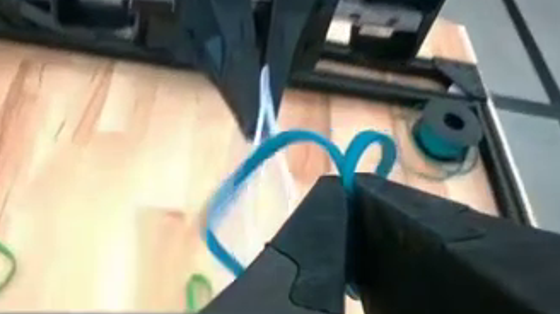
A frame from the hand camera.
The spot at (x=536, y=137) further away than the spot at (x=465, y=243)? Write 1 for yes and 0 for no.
1

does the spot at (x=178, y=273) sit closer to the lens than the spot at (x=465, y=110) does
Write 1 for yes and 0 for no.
1

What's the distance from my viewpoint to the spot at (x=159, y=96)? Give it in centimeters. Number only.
56.0

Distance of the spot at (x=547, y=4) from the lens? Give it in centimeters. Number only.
234.6

